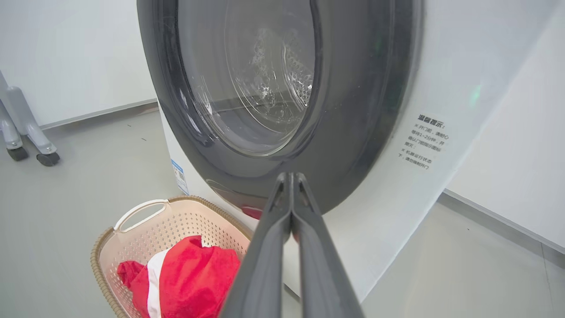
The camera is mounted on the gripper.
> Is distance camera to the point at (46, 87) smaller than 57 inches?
Yes.
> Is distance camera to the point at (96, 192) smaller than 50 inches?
Yes.
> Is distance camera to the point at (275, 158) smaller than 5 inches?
No.
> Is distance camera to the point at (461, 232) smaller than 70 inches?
Yes.
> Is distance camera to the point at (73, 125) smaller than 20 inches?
No.
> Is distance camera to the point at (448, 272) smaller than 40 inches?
Yes.
